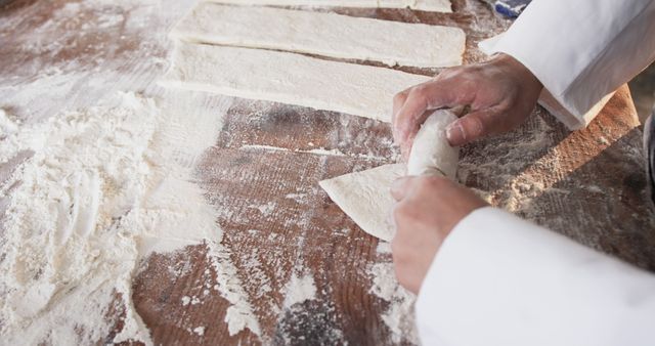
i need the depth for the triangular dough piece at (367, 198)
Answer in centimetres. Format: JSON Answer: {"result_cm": 71.5}
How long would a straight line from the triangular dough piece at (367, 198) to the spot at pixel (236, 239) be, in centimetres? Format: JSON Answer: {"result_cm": 14.3}
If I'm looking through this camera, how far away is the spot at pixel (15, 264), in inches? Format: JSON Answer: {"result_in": 26.5}
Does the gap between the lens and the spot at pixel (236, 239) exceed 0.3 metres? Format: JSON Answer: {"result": true}
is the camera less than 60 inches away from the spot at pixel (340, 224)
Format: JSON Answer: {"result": true}
